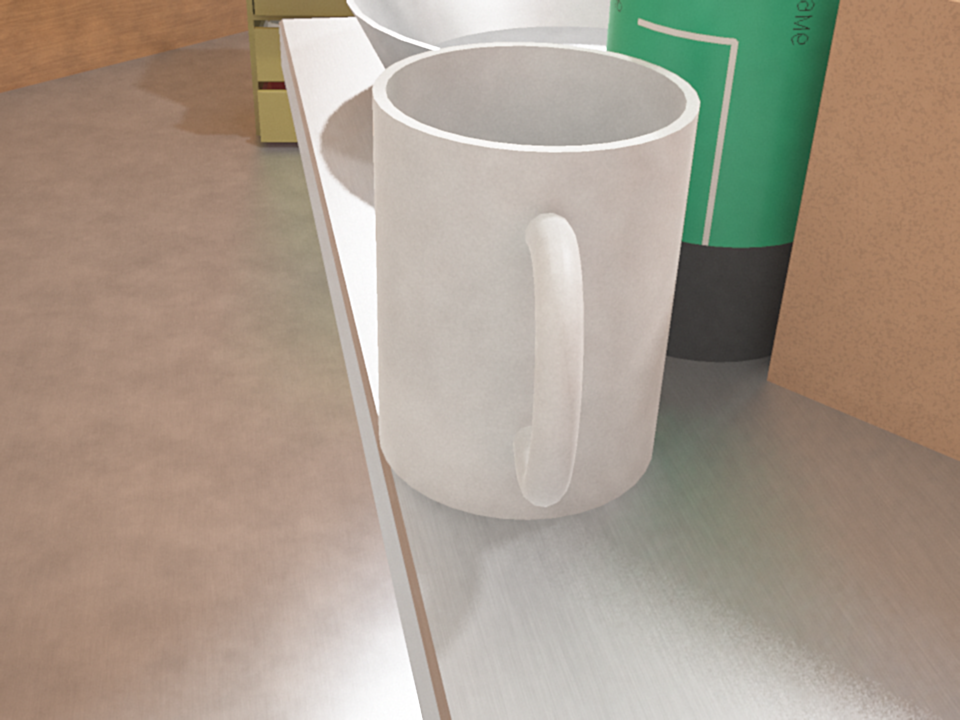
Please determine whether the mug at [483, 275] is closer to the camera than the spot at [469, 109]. yep
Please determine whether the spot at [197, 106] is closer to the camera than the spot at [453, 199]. nope
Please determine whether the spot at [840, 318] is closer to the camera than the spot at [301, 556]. yep
